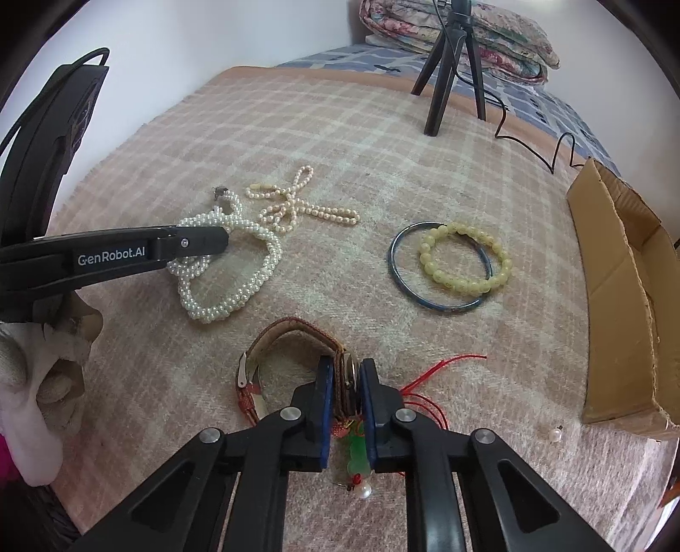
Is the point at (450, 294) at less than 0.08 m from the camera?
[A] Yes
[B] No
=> [B]
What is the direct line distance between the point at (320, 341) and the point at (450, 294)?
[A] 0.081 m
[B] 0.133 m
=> [A]
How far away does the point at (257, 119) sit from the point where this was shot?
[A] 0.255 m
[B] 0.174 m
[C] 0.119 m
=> [A]
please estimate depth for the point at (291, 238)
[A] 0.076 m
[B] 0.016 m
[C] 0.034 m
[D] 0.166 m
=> [D]
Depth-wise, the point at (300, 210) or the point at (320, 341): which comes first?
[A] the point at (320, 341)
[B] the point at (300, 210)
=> [A]
